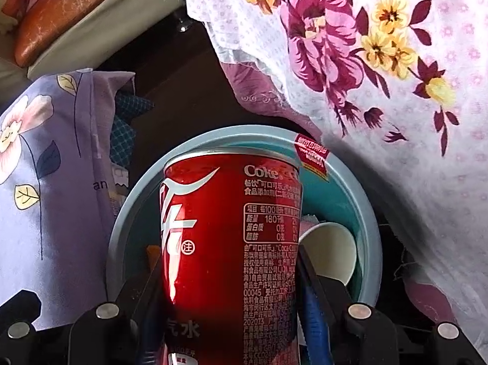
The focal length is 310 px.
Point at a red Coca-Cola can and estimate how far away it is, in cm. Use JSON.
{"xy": [229, 356], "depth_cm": 8.1}
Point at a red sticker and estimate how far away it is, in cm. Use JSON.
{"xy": [309, 151], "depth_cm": 23.8}
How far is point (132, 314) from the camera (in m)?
0.08
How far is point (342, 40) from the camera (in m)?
0.18
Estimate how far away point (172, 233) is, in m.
0.10
